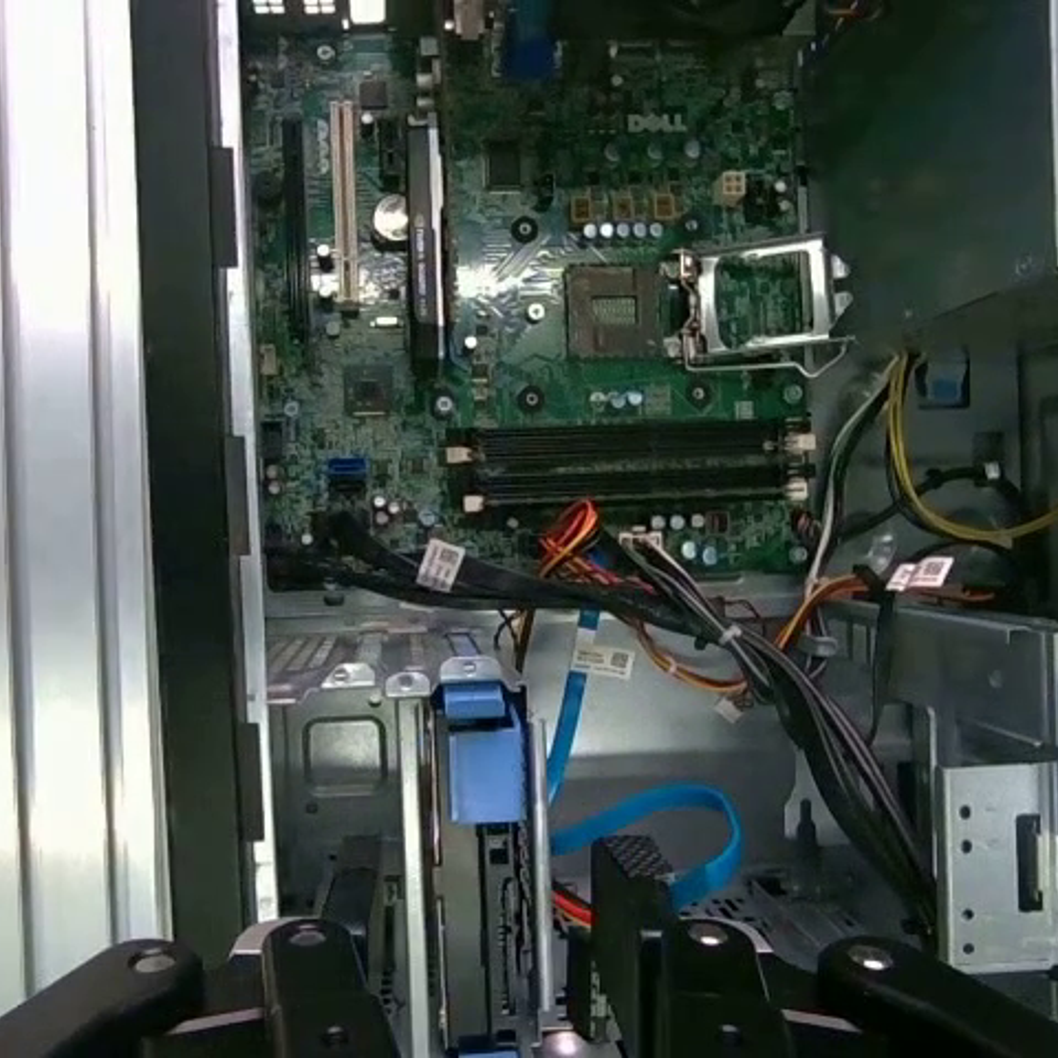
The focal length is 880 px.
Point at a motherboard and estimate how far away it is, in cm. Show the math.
Location: (472, 230)
Endpoints: (527, 80), (527, 560)
Apparent span = 560 − 80 = 480 px
True span ≈ 21.1 cm
Distance = focal length × true span / apparent span = 880 × 21.1 / 480 = 38.7 cm
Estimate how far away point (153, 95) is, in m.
0.22
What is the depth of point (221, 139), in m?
0.23
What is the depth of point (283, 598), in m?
0.39
